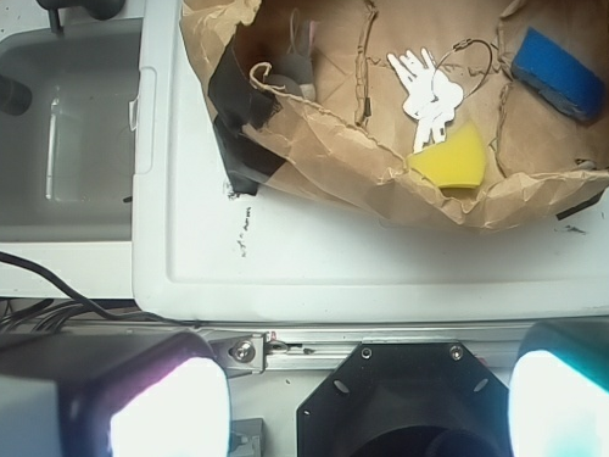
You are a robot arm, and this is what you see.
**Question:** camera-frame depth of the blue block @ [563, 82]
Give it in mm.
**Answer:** 267mm

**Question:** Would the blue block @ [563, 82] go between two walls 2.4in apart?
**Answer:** yep

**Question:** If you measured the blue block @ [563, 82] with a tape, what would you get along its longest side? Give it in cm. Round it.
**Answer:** 7cm

